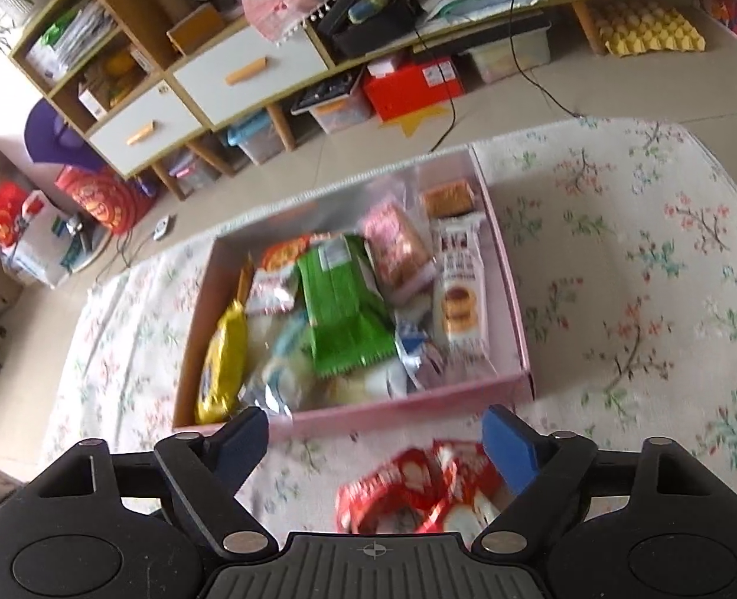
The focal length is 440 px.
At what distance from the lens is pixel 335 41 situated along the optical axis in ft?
2.894

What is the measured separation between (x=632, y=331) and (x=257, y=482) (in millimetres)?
271

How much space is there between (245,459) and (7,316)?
8.854 ft

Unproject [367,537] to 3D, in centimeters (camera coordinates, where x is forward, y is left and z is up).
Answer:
(5.8, 0.0, -3.5)

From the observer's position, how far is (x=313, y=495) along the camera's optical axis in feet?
0.880

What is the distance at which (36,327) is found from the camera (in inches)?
61.16

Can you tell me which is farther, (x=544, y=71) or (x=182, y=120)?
(x=182, y=120)

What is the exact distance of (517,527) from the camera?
0.059 metres

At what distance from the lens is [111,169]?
1.300m

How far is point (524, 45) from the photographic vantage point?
878 mm

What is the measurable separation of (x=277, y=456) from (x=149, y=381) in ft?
0.634

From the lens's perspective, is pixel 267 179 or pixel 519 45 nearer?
pixel 519 45

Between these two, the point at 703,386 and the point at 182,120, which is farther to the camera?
the point at 182,120

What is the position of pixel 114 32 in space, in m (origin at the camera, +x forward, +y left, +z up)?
(0.817, 0.635, 0.669)

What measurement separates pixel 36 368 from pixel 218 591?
6.080 feet

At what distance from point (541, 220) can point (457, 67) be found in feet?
2.802

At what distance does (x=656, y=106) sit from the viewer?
2.346 ft

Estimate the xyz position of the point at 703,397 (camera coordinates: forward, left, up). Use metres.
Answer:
(0.192, -0.190, -0.055)

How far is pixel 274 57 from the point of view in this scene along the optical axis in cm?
91.6

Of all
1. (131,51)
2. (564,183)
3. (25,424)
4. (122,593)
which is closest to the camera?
(122,593)

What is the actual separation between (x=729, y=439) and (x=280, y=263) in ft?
1.134

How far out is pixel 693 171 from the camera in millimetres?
268

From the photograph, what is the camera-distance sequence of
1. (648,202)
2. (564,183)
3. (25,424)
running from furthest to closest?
(25,424)
(564,183)
(648,202)
